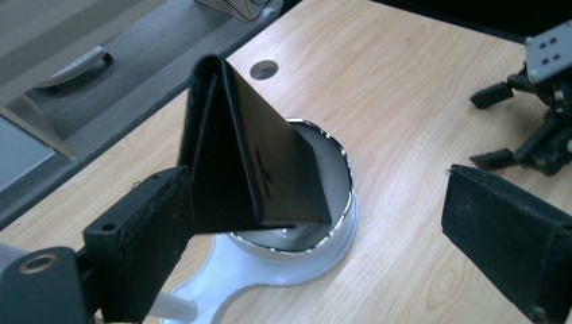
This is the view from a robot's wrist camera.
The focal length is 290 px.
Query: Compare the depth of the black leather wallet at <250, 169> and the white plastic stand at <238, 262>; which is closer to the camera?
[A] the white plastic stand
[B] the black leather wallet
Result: [B]
